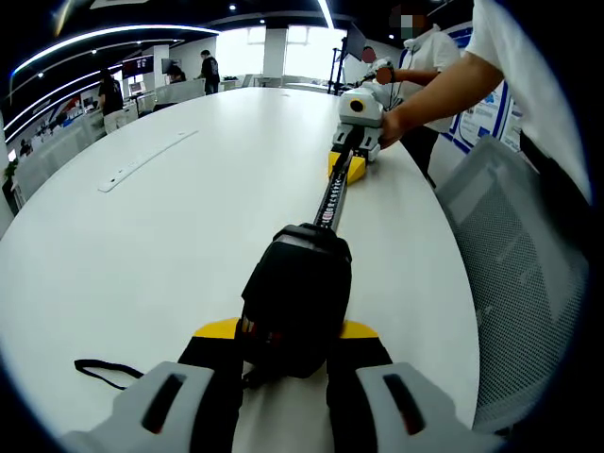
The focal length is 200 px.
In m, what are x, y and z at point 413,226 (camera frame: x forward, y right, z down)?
(0.238, 0.164, -0.005)

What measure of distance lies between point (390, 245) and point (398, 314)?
84 millimetres

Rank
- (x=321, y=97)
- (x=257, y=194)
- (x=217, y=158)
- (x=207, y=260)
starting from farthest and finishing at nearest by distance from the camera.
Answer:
(x=321, y=97) > (x=217, y=158) > (x=257, y=194) > (x=207, y=260)

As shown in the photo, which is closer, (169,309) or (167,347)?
(167,347)

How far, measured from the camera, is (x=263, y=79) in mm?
4171

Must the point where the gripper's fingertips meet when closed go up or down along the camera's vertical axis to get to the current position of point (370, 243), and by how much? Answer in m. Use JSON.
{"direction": "up", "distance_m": 0.045}

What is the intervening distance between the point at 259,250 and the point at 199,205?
103 mm

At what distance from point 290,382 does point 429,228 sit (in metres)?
0.26

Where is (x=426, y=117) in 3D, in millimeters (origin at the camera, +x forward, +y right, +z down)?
(293, 272, -232)

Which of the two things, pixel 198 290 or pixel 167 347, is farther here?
pixel 198 290

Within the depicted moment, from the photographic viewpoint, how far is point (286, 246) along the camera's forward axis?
78 mm

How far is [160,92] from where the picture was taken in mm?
1122

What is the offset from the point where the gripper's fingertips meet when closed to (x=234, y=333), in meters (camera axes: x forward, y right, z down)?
(-0.025, -0.034, -0.005)

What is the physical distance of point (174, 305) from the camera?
0.439 feet

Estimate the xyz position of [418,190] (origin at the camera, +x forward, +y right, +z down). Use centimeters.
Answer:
(31.8, 23.5, -7.6)

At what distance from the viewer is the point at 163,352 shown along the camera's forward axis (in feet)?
0.34

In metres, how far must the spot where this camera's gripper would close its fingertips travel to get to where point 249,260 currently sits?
0.08

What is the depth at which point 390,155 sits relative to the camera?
0.43 m

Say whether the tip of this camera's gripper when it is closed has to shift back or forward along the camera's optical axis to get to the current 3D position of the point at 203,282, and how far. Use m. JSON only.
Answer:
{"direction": "forward", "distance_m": 0.038}

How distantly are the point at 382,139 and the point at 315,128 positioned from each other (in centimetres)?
22.6

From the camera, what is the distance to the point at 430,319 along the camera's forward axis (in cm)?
14.4

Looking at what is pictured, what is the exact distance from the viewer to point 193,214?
0.690 feet

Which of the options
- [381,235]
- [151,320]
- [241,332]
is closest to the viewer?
[241,332]

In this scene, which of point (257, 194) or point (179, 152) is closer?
point (257, 194)

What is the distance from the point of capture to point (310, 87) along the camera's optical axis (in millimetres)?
2627

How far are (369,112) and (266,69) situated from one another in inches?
220.53

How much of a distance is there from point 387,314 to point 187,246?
0.20m
